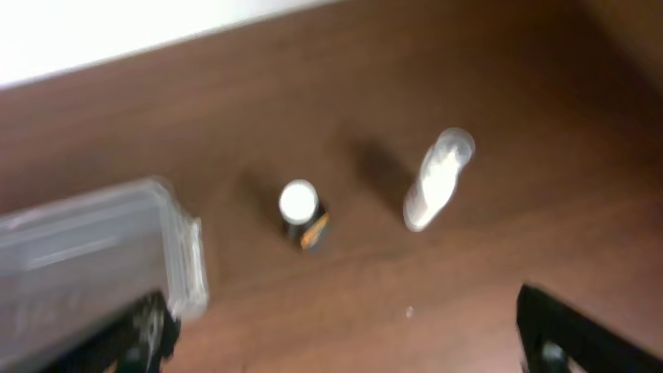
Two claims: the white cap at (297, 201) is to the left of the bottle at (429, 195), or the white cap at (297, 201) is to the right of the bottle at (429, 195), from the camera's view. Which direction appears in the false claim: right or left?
right
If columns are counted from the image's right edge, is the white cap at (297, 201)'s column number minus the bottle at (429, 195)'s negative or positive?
positive
